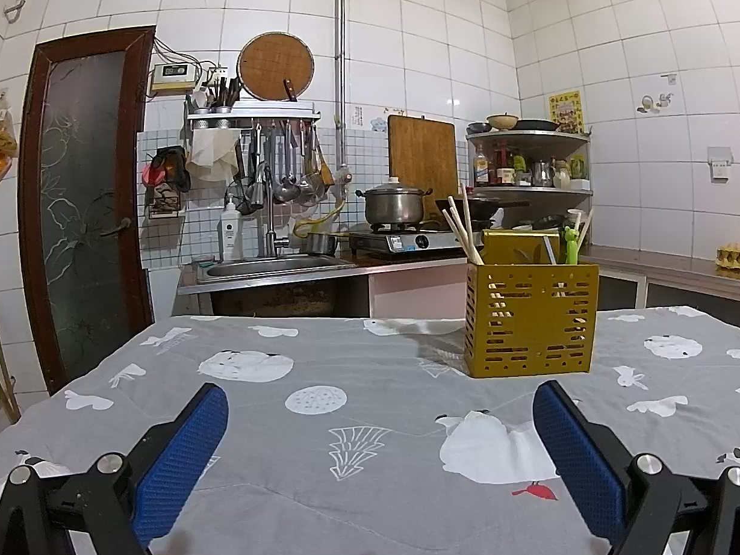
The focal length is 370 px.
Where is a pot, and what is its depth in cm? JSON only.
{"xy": [393, 206], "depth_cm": 146.4}
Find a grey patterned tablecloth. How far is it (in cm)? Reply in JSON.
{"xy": [354, 477], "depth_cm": 24.2}
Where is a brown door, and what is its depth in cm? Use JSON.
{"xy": [77, 200], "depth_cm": 119.4}
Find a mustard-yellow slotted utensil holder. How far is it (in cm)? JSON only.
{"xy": [531, 321], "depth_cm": 39.0}
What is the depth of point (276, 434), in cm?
29.5
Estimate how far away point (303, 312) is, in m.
1.228
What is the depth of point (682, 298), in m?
1.058
